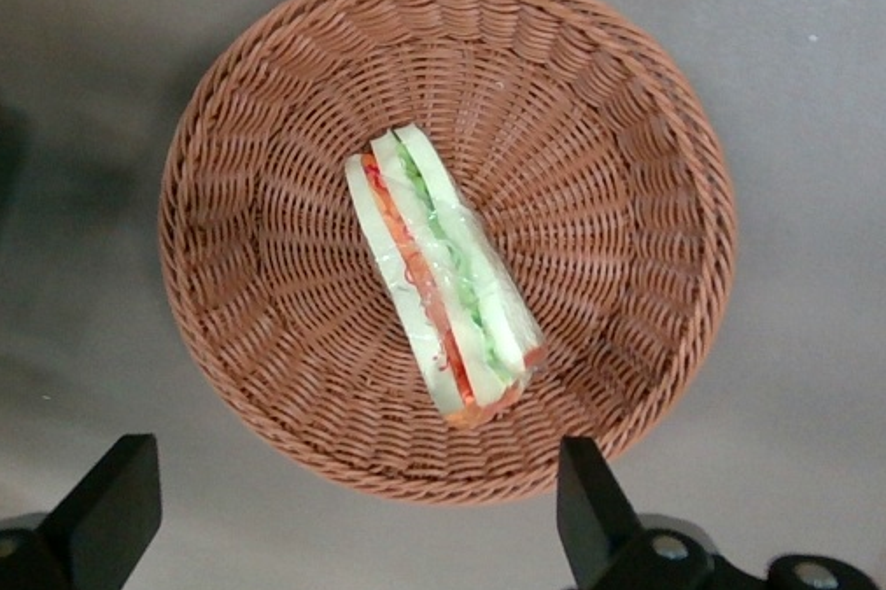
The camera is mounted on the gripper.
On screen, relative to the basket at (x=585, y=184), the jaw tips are lower.
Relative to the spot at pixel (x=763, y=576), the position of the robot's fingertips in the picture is higher.
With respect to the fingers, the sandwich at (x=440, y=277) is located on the right.
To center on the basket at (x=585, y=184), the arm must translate right.
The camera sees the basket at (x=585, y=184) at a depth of 36.8 cm.
